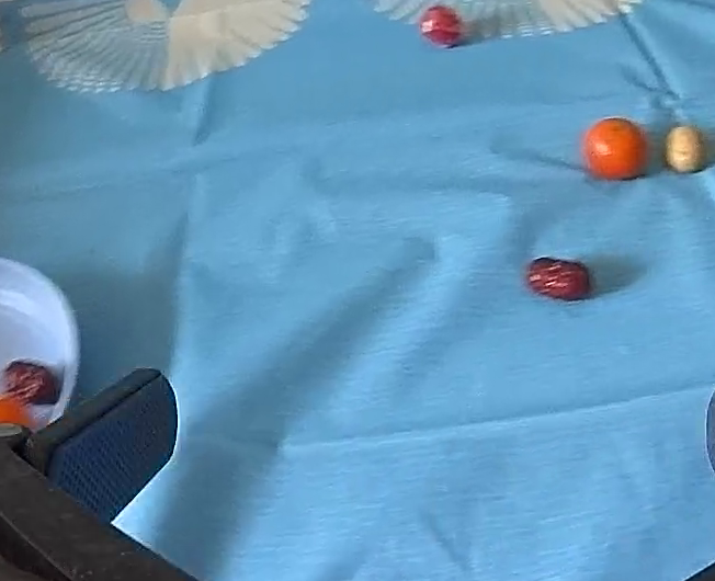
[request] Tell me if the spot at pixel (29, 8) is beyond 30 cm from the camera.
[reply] yes
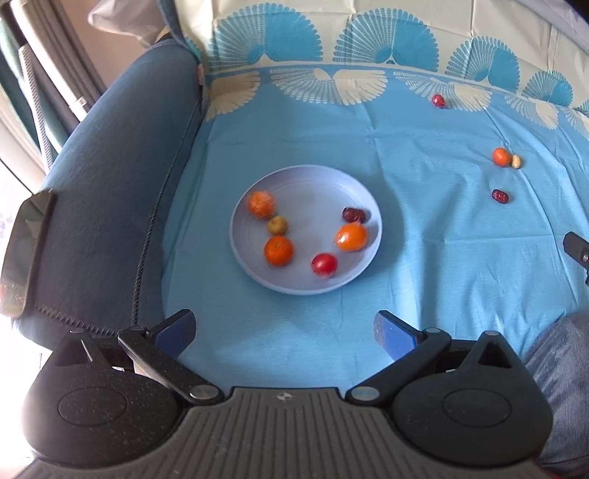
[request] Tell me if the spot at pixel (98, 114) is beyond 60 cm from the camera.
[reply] no
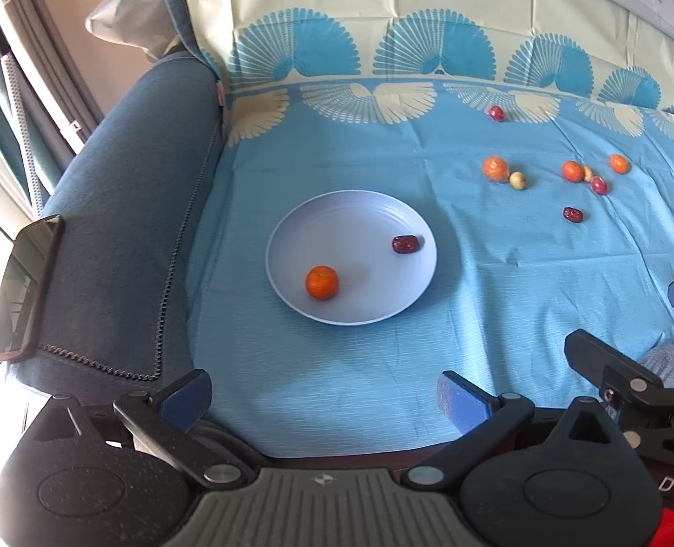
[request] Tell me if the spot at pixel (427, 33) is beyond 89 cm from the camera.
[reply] no
